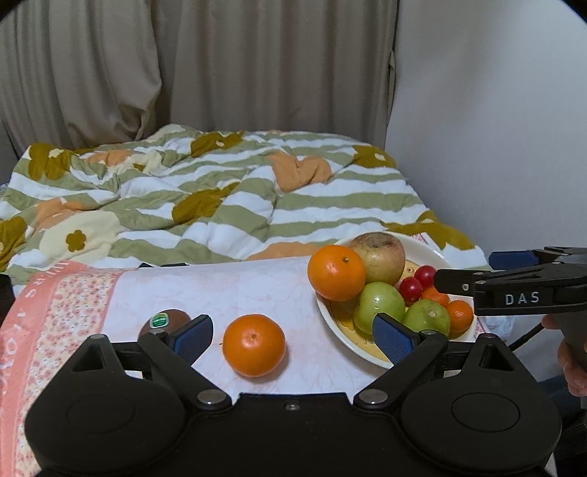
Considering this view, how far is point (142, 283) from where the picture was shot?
1.031 ft

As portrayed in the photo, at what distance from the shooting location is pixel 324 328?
0.950 ft

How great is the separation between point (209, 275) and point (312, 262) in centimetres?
14.5

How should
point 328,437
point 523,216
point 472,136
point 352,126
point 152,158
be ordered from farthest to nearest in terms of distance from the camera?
point 352,126
point 152,158
point 472,136
point 523,216
point 328,437

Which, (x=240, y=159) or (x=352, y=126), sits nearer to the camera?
(x=240, y=159)

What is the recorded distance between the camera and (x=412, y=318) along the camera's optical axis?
0.25 metres

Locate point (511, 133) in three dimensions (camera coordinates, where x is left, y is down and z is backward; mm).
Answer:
(-624, -348, -535)

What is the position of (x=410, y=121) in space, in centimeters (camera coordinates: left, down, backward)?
(-51.7, -59.1, -102.5)

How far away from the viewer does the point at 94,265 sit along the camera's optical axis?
55.9cm

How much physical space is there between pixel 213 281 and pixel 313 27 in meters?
1.25

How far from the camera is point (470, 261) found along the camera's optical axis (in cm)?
50.9

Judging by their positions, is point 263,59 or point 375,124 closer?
point 263,59

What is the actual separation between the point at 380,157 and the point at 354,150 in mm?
112

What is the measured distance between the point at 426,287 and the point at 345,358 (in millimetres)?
141

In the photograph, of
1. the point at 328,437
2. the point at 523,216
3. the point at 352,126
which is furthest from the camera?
the point at 352,126

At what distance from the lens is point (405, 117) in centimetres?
105.3

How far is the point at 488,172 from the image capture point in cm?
67.1

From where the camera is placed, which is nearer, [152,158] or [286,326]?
[286,326]

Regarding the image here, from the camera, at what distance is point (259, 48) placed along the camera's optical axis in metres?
0.99

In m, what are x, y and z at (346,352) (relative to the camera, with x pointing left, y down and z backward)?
(-0.056, 0.101, -0.270)

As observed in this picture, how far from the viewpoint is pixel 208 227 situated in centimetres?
60.8

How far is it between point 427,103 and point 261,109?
78.6cm

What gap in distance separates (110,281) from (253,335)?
9.01 inches
